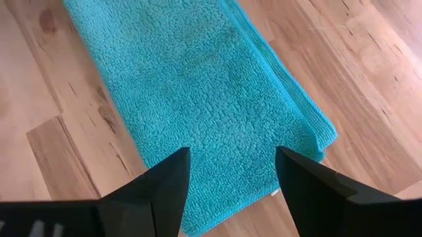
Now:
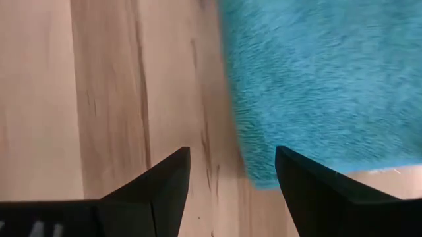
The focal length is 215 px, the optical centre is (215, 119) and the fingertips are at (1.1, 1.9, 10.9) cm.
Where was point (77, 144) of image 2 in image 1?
out of view
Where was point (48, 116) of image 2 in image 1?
out of view
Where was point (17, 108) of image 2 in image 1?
out of view
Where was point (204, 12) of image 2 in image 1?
[117, 134]
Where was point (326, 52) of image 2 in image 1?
[204, 125]
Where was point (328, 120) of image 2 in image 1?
[225, 170]
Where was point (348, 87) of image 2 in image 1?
[229, 142]
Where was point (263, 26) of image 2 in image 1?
[154, 131]
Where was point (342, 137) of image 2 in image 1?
[240, 177]
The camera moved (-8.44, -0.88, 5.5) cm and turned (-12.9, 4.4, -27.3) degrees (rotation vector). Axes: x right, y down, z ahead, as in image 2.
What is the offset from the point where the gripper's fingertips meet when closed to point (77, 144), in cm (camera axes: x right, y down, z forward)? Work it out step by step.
Same point in image 1: out of view, so can't triangulate
Estimated depth ≈ 13.5 cm
Right of the camera = (x − centre x) × depth ÷ focal length = (77 − 215) × 13.5 ÷ 215 = -8.7 cm
Down from the camera = (y − centre y) × depth ÷ focal length = (144 − 119) × 13.5 ÷ 215 = 1.6 cm
From the fingertips = (right, down, depth) − fingertips = (-8.7, 1.6, 13.5) − (1.1, 1.9, 10.9) = (-9.8, -0.3, 2.6) cm
Between the fingers? no
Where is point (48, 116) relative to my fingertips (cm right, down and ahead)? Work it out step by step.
Same point in image 1: out of view, so can't triangulate
Estimated depth ≈ 13.3 cm
Right of the camera ≈ -10.5 cm
Down from the camera ≈ -0.2 cm
From the fingertips = (right, down, depth) − fingertips = (-10.5, -0.2, 13.3) − (1.1, 1.9, 10.9) = (-11.6, -2.1, 2.4) cm
Between the fingers? no
